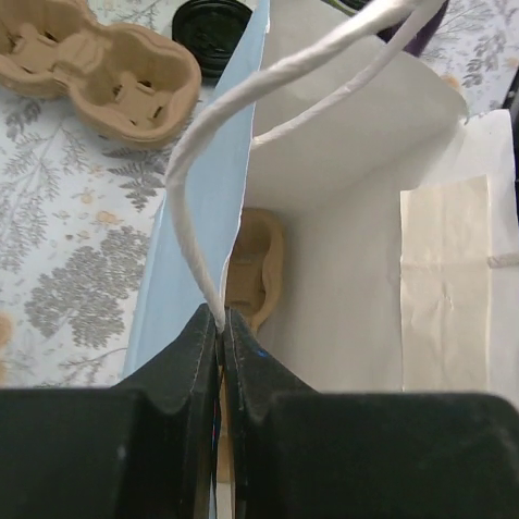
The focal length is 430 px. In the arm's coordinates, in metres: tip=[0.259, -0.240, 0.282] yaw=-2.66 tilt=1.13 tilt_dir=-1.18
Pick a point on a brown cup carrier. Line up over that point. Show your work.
Brown cup carrier: at (132, 82)
Spot straight below the gripper: (173, 351)
Offset right in the image ≈ -0.051 m
Offset up in the image ≈ 0.260 m
Image right, in the arm's axes = (cos(yaw), sin(yaw)) = (cos(-2.66), sin(-2.66)) = (-0.886, -0.463)
Image up, in the arm's axes = (-sin(yaw), cos(yaw)) = (0.463, -0.886)
Move = offset right * image right + offset up * image up = -0.051 * (-0.886, -0.463) + 0.260 * (0.463, -0.886) = (0.166, -0.207) m
New position = tip + move = (0.259, -0.240) + (0.166, -0.207) = (0.425, -0.447) m
Distance to move = sqrt(0.166^2 + (-0.207)^2) = 0.265 m
Lined up to begin with (within 0.02 m)? 0.265 >= 0.02, so no
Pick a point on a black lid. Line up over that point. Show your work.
Black lid: at (207, 26)
Spot straight below the gripper: (173, 351)
Offset right in the image ≈ 0.023 m
Offset up in the image ≈ 0.335 m
Image right, in the arm's axes = (cos(yaw), sin(yaw)) = (cos(-2.66), sin(-2.66)) = (-0.886, -0.463)
Image up, in the arm's axes = (-sin(yaw), cos(yaw)) = (0.463, -0.886)
Move = offset right * image right + offset up * image up = 0.023 * (-0.886, -0.463) + 0.335 * (0.463, -0.886) = (0.135, -0.307) m
New position = tip + move = (0.259, -0.240) + (0.135, -0.307) = (0.394, -0.547) m
Distance to move = sqrt(0.135^2 + (-0.307)^2) = 0.335 m
Lined up to begin with (within 0.02 m)? 0.335 >= 0.02, so no
